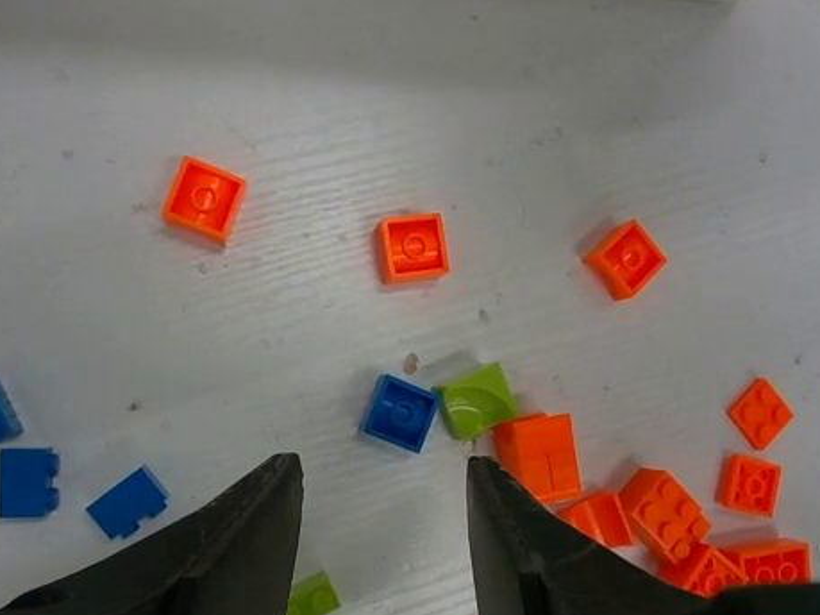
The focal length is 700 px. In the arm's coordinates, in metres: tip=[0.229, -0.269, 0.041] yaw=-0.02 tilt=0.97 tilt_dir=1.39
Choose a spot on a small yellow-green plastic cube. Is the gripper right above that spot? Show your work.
Small yellow-green plastic cube: pixel (477, 401)
Where the gripper would land: (366, 464)
Error right in the picture ≈ 0.028 m
Error up in the picture ≈ 0.017 m
Picture right, in the arm's axes = (cos(yaw), sin(yaw)) = (cos(-0.02), sin(-0.02)) = (1.000, -0.020)
Picture up, in the arm's axes = (-sin(yaw), cos(yaw)) = (0.020, 1.000)
Move = error right * picture right + error up * picture up = 0.028 * (1.000, -0.020) + 0.017 * (0.020, 1.000) = (0.028, 0.016) m
New position = tip + move = (0.229, -0.269) + (0.028, 0.016) = (0.257, -0.253) m
Distance to move = sqrt(0.028^2 + 0.016^2) = 0.032 m
Lined up (within 0.02 m)? 0.032 >= 0.02, so no
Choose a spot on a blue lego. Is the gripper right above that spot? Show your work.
Blue lego: pixel (136, 499)
Where the gripper would land: (366, 464)
Error right in the picture ≈ -0.056 m
Error up in the picture ≈ -0.007 m
Picture right, in the arm's axes = (cos(yaw), sin(yaw)) = (cos(-0.02), sin(-0.02)) = (1.000, -0.020)
Picture up, in the arm's axes = (-sin(yaw), cos(yaw)) = (0.020, 1.000)
Move = error right * picture right + error up * picture up = -0.056 * (1.000, -0.020) + (-0.007) * (0.020, 1.000) = (-0.056, -0.006) m
New position = tip + move = (0.229, -0.269) + (-0.056, -0.006) = (0.173, -0.275) m
Distance to move = sqrt((-0.056)^2 + (-0.006)^2) = 0.056 m
Lined up (within 0.02 m)? 0.056 >= 0.02, so no
